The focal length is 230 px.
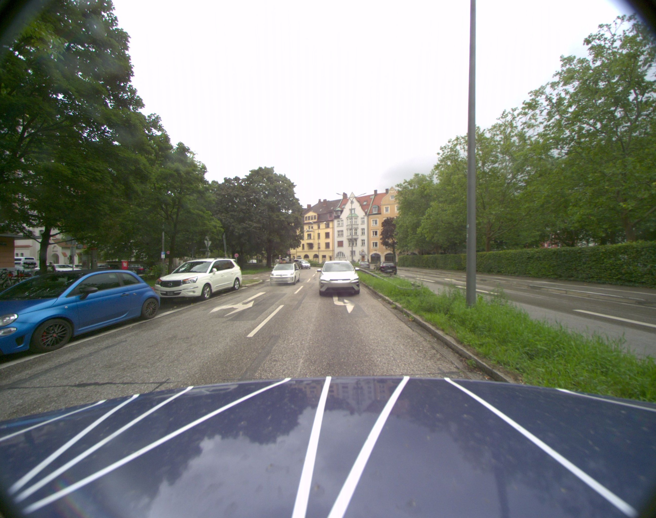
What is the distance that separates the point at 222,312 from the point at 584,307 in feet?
39.6

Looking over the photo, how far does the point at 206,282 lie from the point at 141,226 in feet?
25.9

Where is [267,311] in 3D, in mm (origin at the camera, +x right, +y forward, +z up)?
(-2071, 7773, -1690)

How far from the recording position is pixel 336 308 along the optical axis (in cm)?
795

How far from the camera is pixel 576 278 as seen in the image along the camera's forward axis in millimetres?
12544

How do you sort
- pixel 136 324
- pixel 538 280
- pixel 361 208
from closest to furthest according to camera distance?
pixel 136 324, pixel 538 280, pixel 361 208

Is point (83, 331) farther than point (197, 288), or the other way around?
point (197, 288)

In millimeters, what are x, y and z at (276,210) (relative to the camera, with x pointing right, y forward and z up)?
(-8200, 35654, 7964)

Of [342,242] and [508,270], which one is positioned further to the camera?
[342,242]

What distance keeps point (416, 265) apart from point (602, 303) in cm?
2704

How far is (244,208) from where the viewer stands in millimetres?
30009

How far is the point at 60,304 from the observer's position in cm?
450

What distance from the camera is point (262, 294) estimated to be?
11698 mm

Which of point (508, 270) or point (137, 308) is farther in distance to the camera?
point (508, 270)

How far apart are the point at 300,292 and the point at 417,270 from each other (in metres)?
20.3

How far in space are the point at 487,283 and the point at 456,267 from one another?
34.9 feet

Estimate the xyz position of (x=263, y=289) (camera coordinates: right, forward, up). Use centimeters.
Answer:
(-391, 1373, -167)

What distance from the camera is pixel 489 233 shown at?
25.0m

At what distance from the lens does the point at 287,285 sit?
15.5 meters

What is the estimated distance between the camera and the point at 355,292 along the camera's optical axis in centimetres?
995

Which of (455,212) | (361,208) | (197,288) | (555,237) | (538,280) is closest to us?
(197,288)

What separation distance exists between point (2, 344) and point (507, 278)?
71.7 ft

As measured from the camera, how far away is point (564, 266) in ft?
43.1
